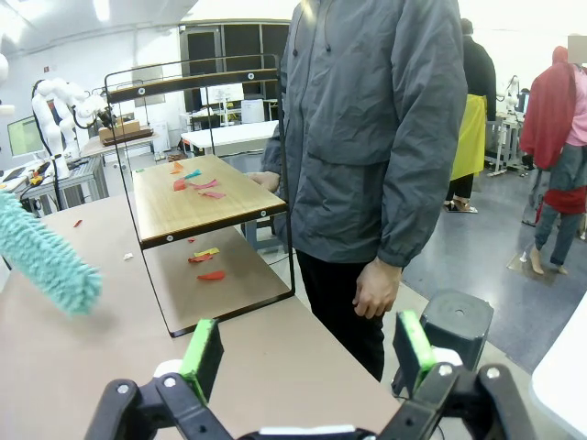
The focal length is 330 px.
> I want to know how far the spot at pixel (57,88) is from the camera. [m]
approx. 1.792 m
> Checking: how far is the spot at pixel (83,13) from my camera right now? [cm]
approx. 359.8 cm
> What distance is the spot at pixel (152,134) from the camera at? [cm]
approx. 225.9 cm
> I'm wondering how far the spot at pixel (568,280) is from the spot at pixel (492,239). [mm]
approx. 716 mm
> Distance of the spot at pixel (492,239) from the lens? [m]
approx. 2.256 m
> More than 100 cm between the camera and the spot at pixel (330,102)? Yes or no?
no
